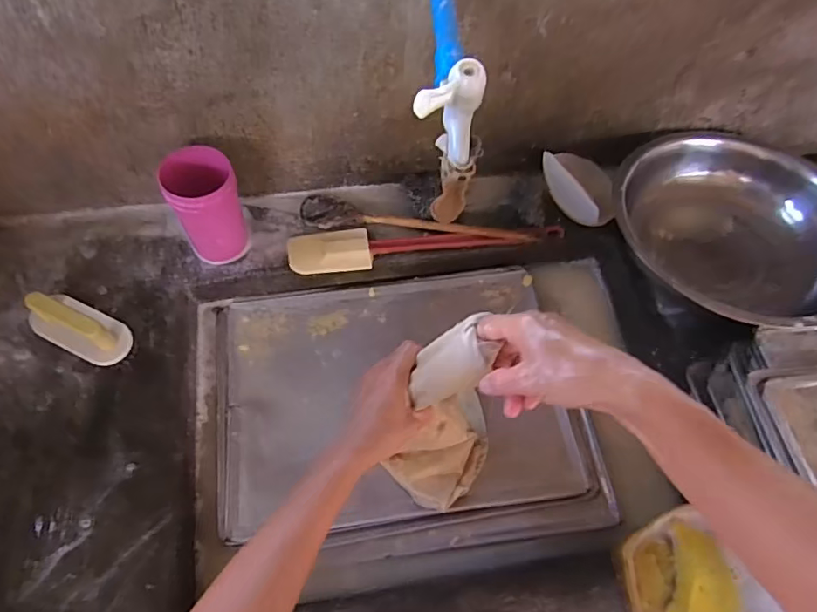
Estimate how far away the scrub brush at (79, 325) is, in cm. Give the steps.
Opposite edges: (24, 300), (129, 353)
True span parallel to the image plane: about 14.7 cm
Span in the image = sqrt((129 - 24)^2 + (353 - 300)^2) = 118 px
Focal length: about 520 px
Distance from the camera = focal length * true span / span in the image = 520 * 14.7 / 118 = 64.8 cm
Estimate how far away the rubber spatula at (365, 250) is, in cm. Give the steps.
Opposite edges: (287, 257), (561, 229)
True span parallel to the image plane: about 39.8 cm
Span in the image = sqrt((561 - 287)^2 + (257 - 229)^2) = 275 px
Distance from the camera = focal length * true span / span in the image = 520 * 39.8 / 275 = 75.3 cm
